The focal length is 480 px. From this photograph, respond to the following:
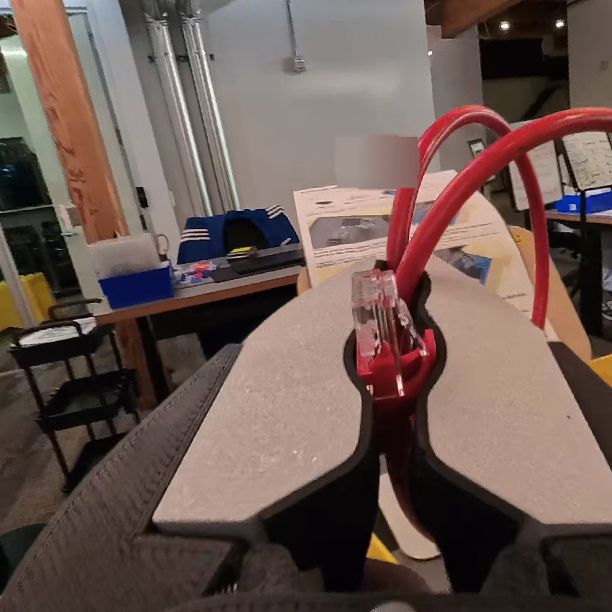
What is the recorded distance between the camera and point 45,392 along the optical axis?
3.466m

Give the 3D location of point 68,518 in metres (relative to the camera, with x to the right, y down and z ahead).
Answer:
(-0.030, 0.028, 0.071)

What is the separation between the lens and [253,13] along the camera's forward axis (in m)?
4.283

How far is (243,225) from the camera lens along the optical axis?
242.8 centimetres

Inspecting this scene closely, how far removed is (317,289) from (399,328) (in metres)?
0.022

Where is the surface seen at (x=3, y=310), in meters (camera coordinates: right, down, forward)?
(-2.551, 0.028, 4.852)

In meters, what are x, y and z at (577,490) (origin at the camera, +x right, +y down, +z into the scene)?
(0.038, 0.026, 0.061)

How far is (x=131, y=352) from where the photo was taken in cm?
280.0

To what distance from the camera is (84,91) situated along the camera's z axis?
2.468 metres

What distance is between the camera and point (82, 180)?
2.549m

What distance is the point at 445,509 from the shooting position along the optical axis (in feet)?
0.221

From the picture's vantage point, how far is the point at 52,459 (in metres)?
2.576

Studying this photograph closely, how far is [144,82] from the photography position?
419.3 cm
